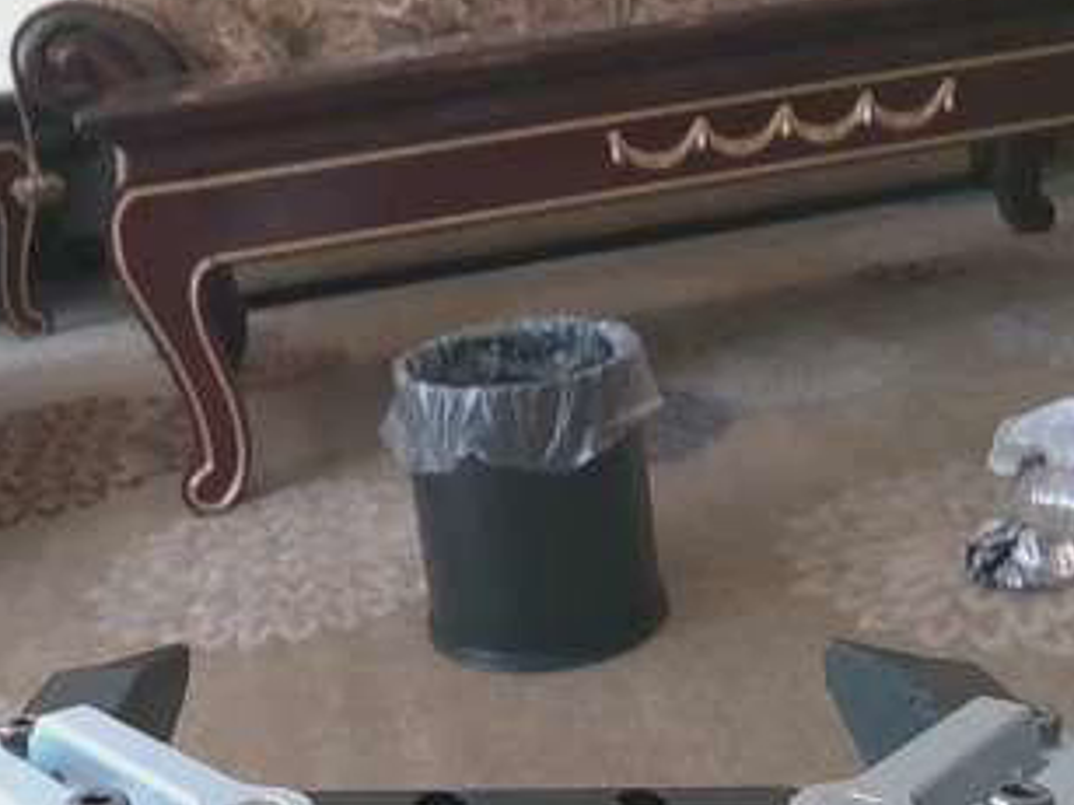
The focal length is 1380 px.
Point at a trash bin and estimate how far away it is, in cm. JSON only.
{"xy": [516, 421], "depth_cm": 113.9}
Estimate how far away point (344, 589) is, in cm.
142.3
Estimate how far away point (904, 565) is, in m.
1.296
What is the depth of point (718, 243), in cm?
287.2
